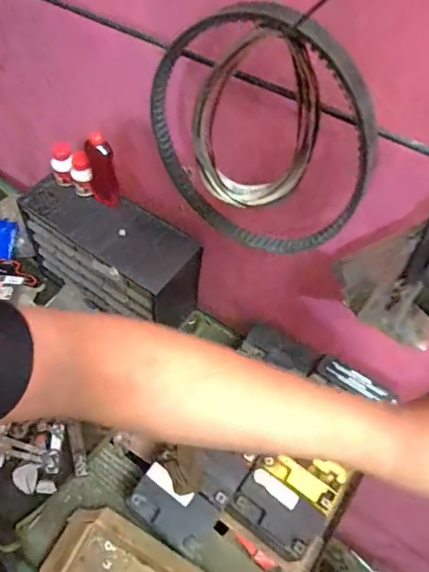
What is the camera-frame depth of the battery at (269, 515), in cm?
65.2
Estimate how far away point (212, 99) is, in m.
0.437
